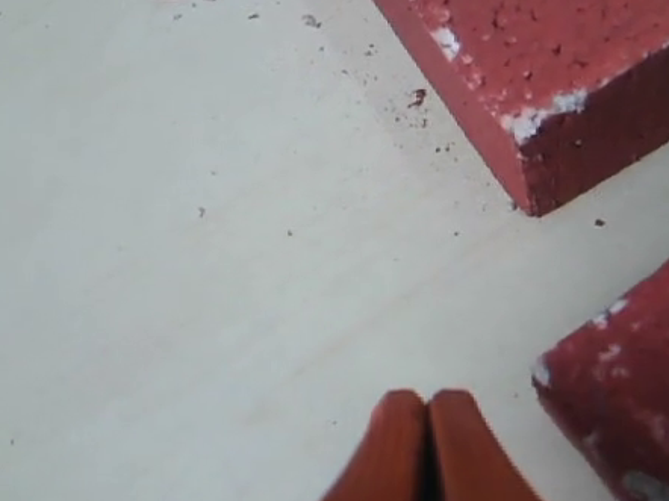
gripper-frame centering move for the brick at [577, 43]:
right: 31mm; up: 58mm
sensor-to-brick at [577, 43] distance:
154mm
